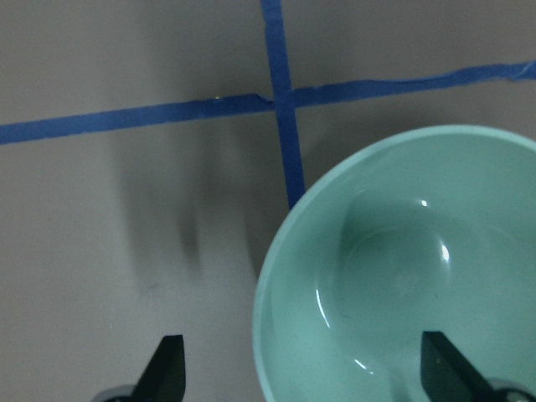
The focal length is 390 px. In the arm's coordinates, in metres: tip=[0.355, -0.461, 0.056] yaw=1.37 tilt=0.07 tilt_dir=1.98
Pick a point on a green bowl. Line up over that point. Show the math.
Green bowl: pixel (410, 242)
Spot straight below the gripper: (294, 322)
Gap right in the image ≈ 0.064 m
Gap up in the image ≈ 0.031 m
Image right, in the arm's axes = (cos(yaw), sin(yaw)) = (cos(1.37), sin(1.37)) = (0.199, 0.980)
Image up, in the arm's axes = (-sin(yaw), cos(yaw)) = (-0.980, 0.199)
Move = gap right × image right + gap up × image up = 0.064 × (0.199, 0.980) + 0.031 × (-0.980, 0.199) = (-0.018, 0.069) m
New position = tip + move = (0.355, -0.461) + (-0.018, 0.069) = (0.337, -0.392) m
Distance to move = √((-0.018)² + 0.069²) = 0.071 m
Lined up to begin with (within 0.02 m)? 0.071 ≥ 0.02, so no
